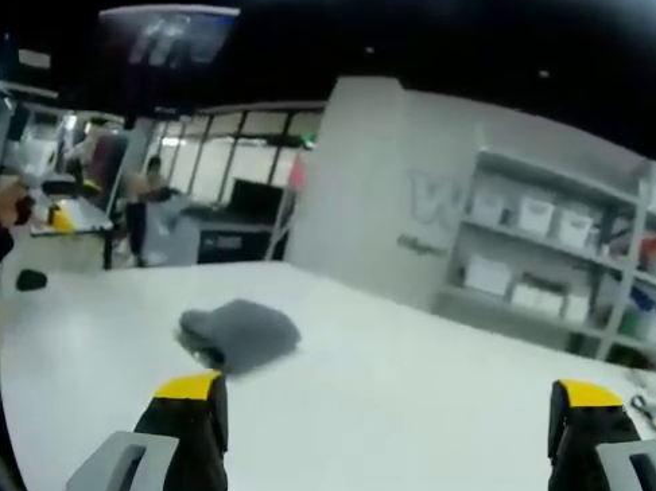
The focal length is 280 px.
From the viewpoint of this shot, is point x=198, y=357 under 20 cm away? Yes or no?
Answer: no
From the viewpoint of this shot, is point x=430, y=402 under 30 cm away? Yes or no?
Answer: no
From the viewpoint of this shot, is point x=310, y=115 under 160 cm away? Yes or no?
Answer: no
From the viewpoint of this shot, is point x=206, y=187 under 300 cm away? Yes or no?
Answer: no
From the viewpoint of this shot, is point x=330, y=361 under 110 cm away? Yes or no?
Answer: yes
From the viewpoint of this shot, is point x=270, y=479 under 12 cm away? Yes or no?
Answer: no
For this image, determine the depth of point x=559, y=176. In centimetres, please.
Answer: 162.6 cm
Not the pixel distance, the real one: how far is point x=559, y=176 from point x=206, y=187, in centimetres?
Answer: 505.3 cm
